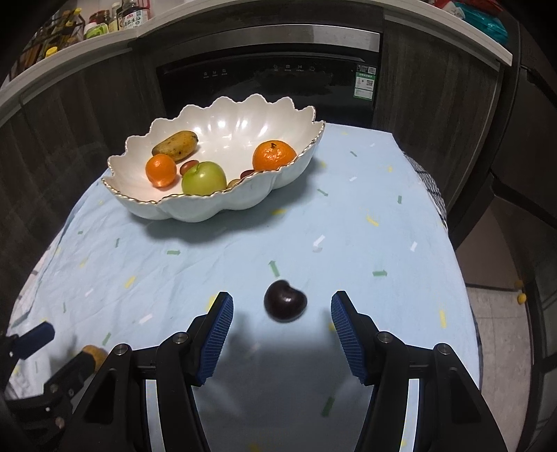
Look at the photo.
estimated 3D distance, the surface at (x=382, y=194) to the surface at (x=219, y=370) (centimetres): 24
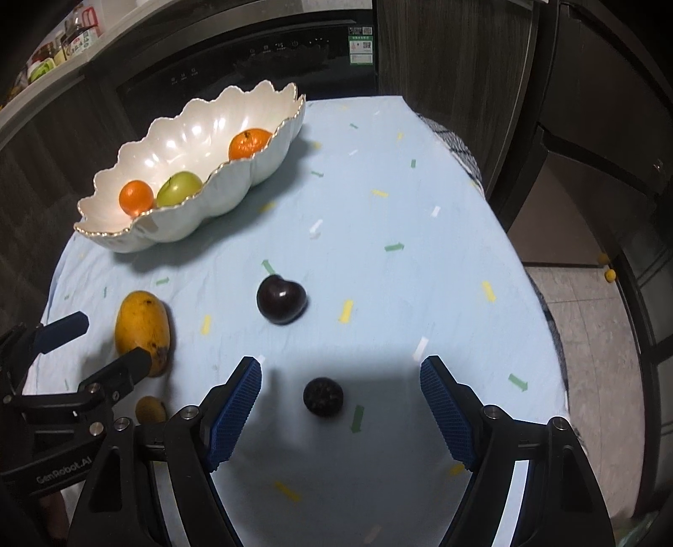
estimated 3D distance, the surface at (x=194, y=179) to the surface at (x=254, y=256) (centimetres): 9
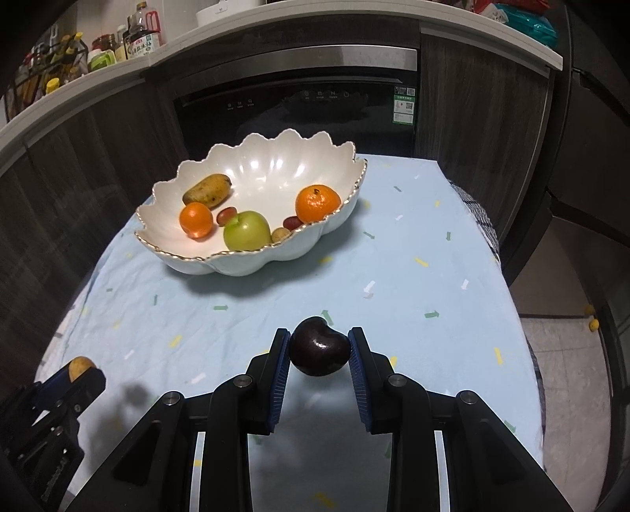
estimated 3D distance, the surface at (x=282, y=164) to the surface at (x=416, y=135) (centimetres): 31
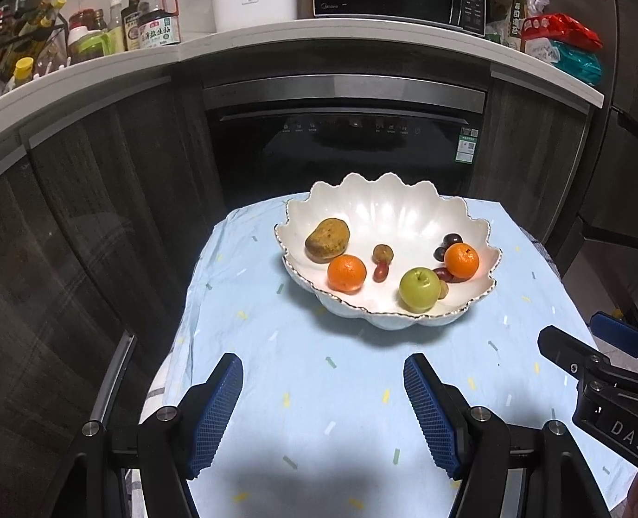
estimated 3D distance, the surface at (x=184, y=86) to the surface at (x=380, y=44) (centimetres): 40
